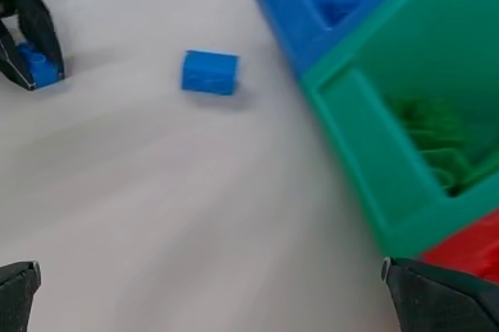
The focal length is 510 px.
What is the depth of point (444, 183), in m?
0.223
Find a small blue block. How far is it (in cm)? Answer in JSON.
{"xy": [210, 73], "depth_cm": 28.8}
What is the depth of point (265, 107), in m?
0.293
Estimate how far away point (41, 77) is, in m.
0.286
